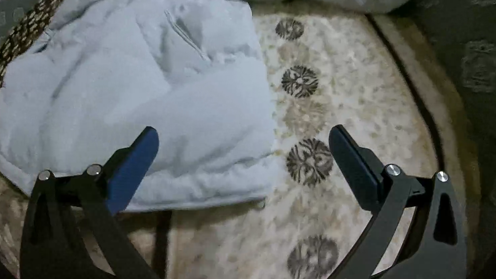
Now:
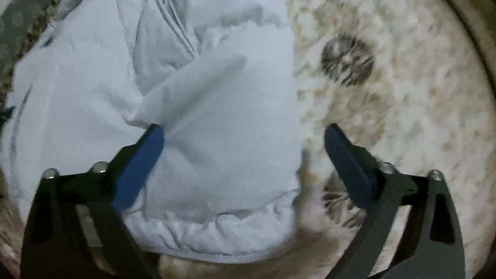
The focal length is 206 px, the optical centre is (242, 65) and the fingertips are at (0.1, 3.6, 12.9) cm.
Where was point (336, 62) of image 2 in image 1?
[291, 83]
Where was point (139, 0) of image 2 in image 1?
[157, 27]
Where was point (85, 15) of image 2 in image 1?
[116, 33]
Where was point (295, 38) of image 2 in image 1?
[266, 67]
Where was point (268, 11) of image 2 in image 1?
[252, 49]
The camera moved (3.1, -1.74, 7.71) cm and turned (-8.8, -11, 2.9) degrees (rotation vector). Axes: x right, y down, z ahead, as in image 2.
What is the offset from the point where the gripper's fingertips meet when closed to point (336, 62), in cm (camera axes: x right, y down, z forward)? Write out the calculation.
Match in image 1: (291, 83)
Lens distortion: small
With the camera's turn undone = (291, 83) rotated by (8.8, 11, -2.9) degrees = (335, 48)
Parallax in y = 48 - 62 = -14 px
Pixels from centre = 48 - 65 = -17 px
Depth = (focal length * move down - pixels from centre * move ahead) / parallax = (206 * (-1.74) - (-17) * 7.71) / (-14) = (-358.44 - (-131.07)) / (-14) = -227.37 / (-14) = 16.2 cm
Right of the camera ~ 7.9 cm
Down from the camera ~ -0.3 cm
From the fingertips = (right, down, depth) - fingertips = (7.9, -0.3, 16.2) - (0.1, 3.6, 12.9) = (7.8, -3.9, 3.3) cm
If I closed now, would that point be between the fingertips? no
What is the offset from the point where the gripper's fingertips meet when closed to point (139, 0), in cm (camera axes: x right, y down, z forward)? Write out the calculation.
Match in image 1: (157, 27)
Lens distortion: too large to triangulate
Estimated depth ~ 15.6 cm
Right of the camera ~ -8.9 cm
Down from the camera ~ -5.7 cm
From the fingertips = (right, down, depth) - fingertips = (-8.9, -5.7, 15.6) - (0.1, 3.6, 12.9) = (-9.0, -9.3, 2.7) cm
If I closed now, would that point be between the fingertips? no
